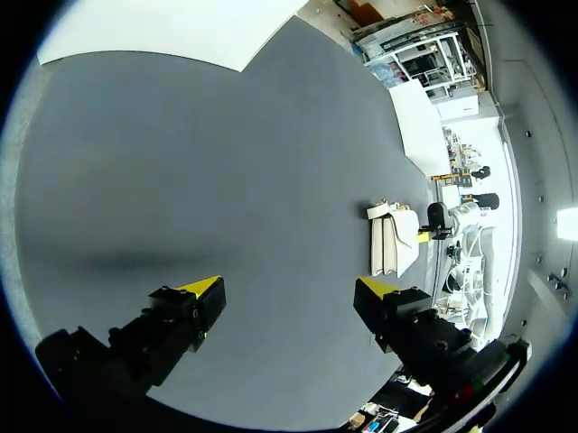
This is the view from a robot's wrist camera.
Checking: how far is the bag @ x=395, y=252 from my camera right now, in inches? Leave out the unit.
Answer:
13.3
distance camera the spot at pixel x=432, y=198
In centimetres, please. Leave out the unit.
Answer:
85.1
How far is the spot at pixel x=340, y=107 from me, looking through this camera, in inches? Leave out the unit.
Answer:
13.6
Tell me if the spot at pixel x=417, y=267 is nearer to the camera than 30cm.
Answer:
No
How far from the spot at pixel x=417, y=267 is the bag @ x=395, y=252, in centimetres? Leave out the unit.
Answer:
43.2
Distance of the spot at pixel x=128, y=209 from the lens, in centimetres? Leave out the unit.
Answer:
13.7
